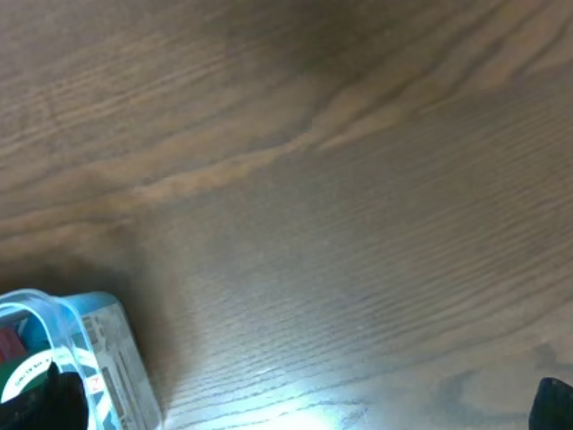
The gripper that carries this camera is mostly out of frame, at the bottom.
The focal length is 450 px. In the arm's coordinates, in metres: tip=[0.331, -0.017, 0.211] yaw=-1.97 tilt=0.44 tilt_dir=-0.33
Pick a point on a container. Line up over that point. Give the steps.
Container: at (77, 325)
Going straight down, the gripper lands at: (320, 302)
Gap right in the picture: about -0.135 m
Gap up in the picture: about -0.008 m
Picture right, in the arm's axes = (cos(yaw), sin(yaw)) = (cos(-1.97), sin(-1.97)) = (-0.389, -0.921)
Picture up, in the arm's axes = (-sin(yaw), cos(yaw)) = (0.921, -0.389)
Move = gap right * picture right + gap up * picture up = -0.135 * (-0.389, -0.921) + (-0.008) * (0.921, -0.389) = (0.045, 0.127) m
Target = tip + move = (0.331, -0.017) + (0.045, 0.127) = (0.376, 0.110) m
Distance to move = sqrt(0.045^2 + 0.127^2) = 0.135 m
Already lined up (within 0.02 m)? 0.135 >= 0.02, so no
